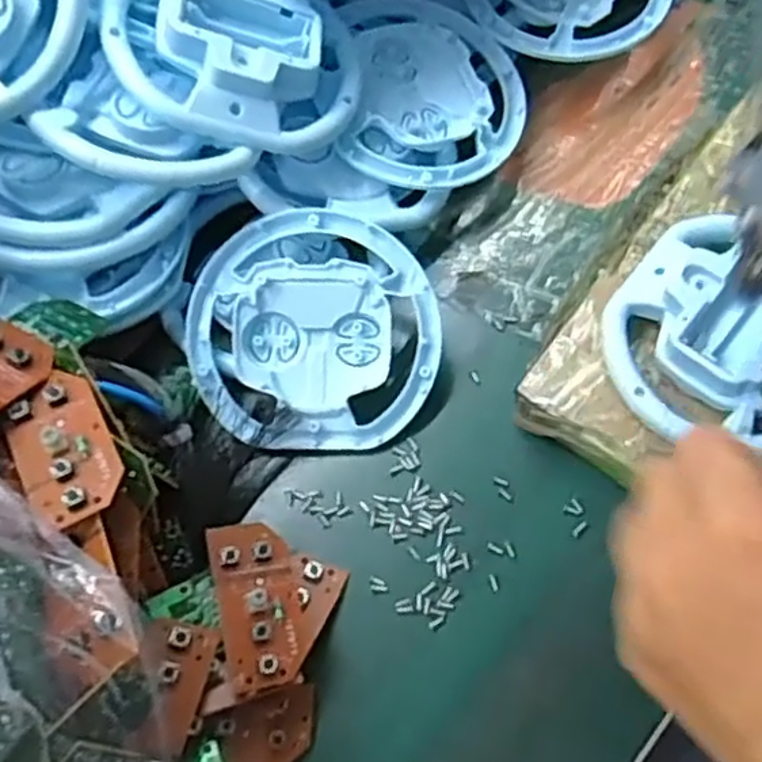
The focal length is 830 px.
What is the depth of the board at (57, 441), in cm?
27.3
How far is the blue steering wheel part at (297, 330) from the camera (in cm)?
35.2
